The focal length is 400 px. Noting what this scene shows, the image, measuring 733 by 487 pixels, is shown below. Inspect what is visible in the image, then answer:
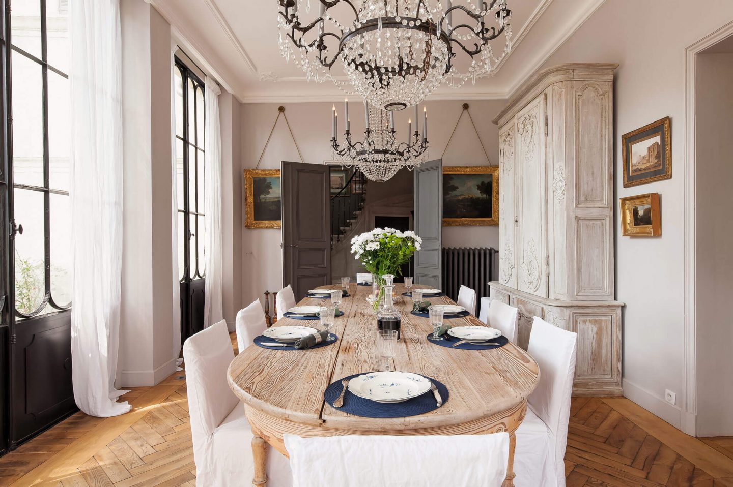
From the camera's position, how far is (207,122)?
5.09 meters

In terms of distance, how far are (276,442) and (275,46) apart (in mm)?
4402

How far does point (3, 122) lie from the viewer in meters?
2.29

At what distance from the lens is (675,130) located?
261cm

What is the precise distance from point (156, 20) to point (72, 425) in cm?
329

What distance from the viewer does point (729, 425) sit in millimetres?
2477

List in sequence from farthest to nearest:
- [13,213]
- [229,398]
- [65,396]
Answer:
[65,396] → [13,213] → [229,398]

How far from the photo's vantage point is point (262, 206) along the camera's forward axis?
18.9 feet

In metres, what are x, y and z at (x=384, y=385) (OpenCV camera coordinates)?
(0.06, 0.47, 1.31)

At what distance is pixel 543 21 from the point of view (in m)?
3.90

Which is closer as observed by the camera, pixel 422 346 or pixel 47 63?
pixel 422 346

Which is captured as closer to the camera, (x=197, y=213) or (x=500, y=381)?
(x=500, y=381)

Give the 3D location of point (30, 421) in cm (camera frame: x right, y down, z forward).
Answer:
(-207, 110, 244)

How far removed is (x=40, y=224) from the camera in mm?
2578

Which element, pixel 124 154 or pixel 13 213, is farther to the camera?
pixel 124 154

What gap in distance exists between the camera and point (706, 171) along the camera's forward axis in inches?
96.8

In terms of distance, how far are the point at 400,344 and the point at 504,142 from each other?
10.9ft

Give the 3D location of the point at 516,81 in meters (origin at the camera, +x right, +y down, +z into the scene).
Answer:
(2.01, -2.18, 5.32)

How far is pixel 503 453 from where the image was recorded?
0.77 meters

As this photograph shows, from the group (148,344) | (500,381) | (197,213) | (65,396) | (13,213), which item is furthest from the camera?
(197,213)

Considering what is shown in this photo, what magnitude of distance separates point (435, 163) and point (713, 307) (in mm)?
3398

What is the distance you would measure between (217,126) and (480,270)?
4.03 m

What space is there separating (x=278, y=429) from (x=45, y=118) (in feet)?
8.94
